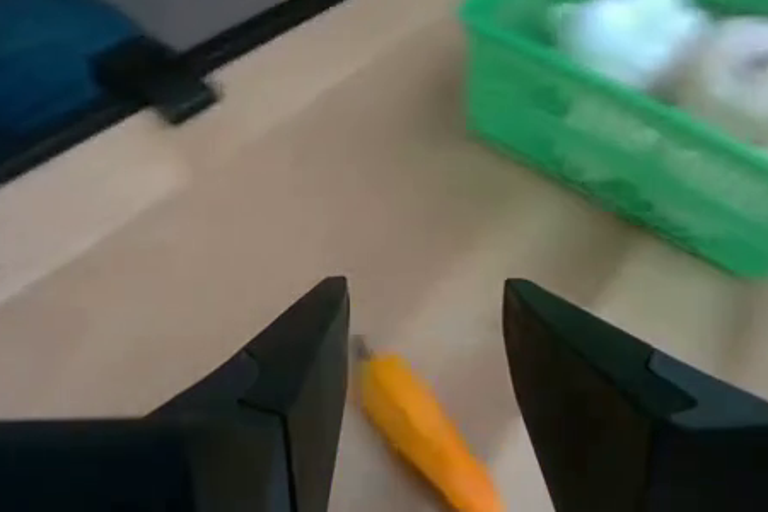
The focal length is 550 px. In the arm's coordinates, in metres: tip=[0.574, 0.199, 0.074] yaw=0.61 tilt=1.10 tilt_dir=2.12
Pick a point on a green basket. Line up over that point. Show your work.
Green basket: at (678, 154)
Going straight down, the gripper lands at: (390, 410)
Offset right in the picture ≈ 0.090 m
Offset up in the picture ≈ 0.073 m
Picture right, in the arm's axes = (cos(yaw), sin(yaw)) = (cos(0.61), sin(0.61)) = (0.820, 0.573)
Picture up, in the arm's axes = (-sin(yaw), cos(yaw)) = (-0.573, 0.820)
Move = offset right × picture right + offset up × picture up = 0.090 × (0.820, 0.573) + 0.073 × (-0.573, 0.820) = (0.032, 0.111) m
Goal = tip + move = (0.574, 0.199) + (0.032, 0.111) = (0.606, 0.310) m
Distance to move = √(0.032² + 0.111²) = 0.116 m
Lined up already (within 0.02 m)? 0.116 ≥ 0.02, so no
